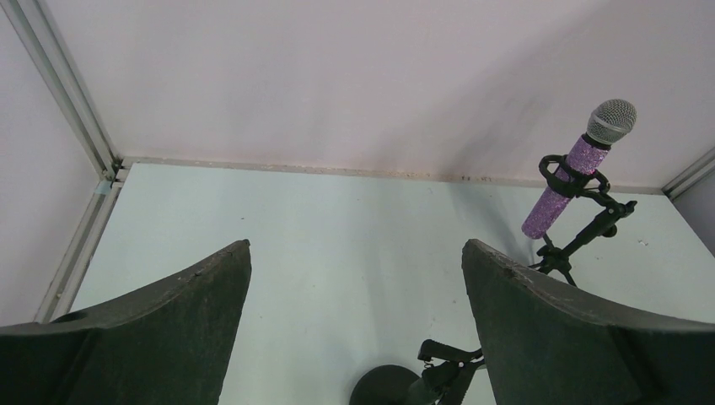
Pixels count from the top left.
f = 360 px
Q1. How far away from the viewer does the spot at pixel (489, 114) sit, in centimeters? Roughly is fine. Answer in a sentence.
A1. The camera is 63 centimeters from the spot at pixel (489, 114).

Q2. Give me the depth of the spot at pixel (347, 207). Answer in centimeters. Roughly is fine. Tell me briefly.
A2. Close to 63 centimeters.

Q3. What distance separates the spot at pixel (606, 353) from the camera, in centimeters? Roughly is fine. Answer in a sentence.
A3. That's 6 centimeters.

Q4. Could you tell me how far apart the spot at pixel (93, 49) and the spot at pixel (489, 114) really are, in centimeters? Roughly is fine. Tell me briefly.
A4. Straight line: 60 centimeters.

